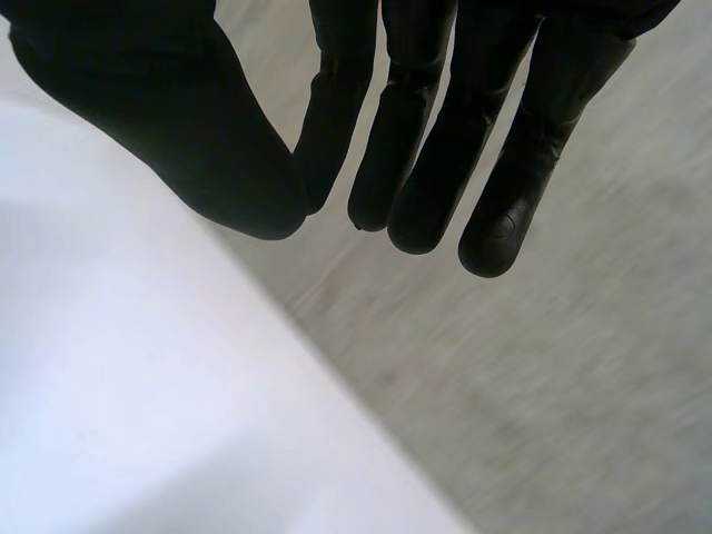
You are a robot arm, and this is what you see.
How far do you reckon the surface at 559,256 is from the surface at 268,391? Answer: approx 0.464 m
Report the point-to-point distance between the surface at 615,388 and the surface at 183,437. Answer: My estimate is 0.576 m.
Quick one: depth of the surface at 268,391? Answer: Approximately 0.607 m.
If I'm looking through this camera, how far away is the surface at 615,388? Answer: Close to 0.620 m.
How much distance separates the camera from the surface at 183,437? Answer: Its depth is about 0.447 m.
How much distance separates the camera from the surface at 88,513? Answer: Approximately 0.335 m.
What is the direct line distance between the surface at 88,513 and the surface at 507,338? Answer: Looks like 0.564 m.
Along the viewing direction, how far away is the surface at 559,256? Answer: Around 0.647 m.
